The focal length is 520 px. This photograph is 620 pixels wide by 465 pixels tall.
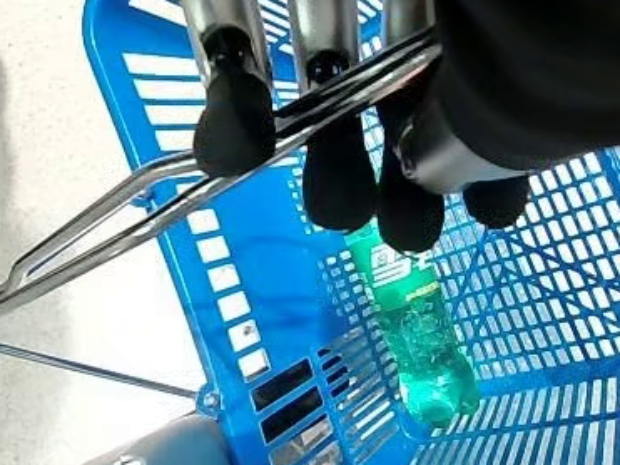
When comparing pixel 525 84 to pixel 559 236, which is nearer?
pixel 525 84

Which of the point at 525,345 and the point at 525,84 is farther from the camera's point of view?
the point at 525,345

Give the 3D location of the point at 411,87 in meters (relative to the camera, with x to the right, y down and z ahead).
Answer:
(0.024, -0.034, 0.121)

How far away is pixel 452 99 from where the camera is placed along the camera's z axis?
7.8 cm

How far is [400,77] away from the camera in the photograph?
117 mm

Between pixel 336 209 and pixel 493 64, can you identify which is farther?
pixel 336 209

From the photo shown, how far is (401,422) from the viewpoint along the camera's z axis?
17.16 inches

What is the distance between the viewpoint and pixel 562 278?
419 mm

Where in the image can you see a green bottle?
[416, 333]

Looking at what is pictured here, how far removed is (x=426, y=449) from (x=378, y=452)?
0.050 meters

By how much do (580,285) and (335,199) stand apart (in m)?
0.358

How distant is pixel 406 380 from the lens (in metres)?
0.445

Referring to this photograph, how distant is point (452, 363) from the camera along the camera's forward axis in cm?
43.8

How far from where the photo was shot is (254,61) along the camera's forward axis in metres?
0.125

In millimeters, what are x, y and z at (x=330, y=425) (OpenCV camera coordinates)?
(15, 139, 383)

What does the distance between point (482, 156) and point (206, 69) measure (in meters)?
0.071

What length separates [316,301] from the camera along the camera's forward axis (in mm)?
422

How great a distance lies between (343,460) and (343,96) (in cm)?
31.7
